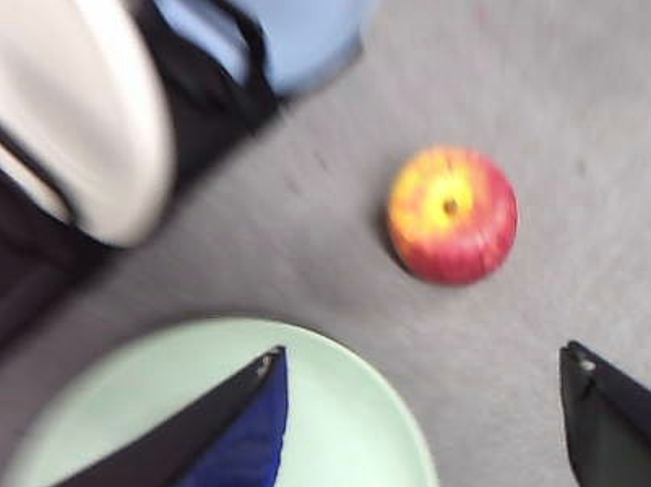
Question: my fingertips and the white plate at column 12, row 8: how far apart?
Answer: 342 mm

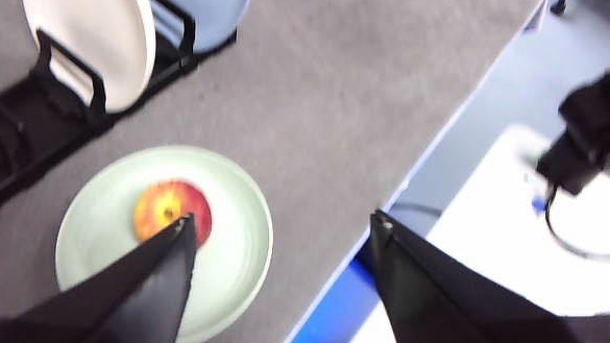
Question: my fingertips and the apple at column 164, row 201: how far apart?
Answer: 317 mm

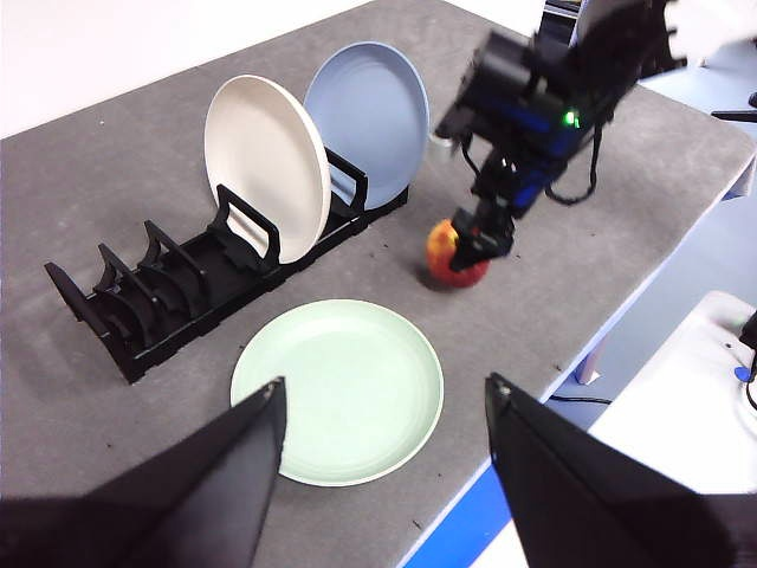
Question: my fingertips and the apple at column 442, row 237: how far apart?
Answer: 434 mm

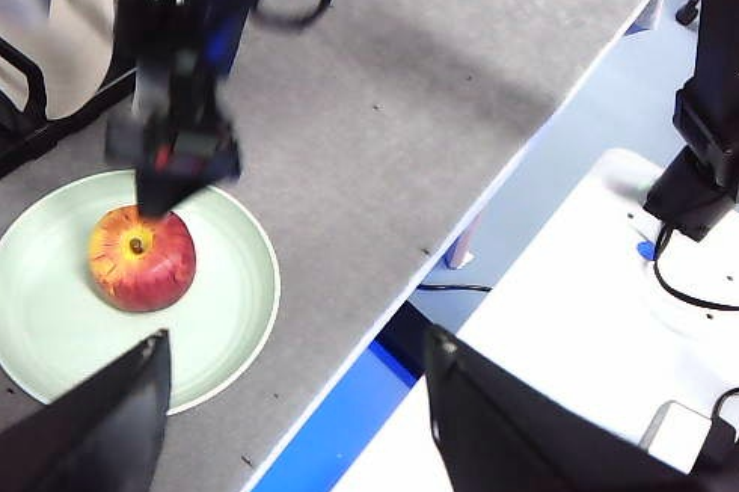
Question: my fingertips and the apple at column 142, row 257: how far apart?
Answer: 326 mm

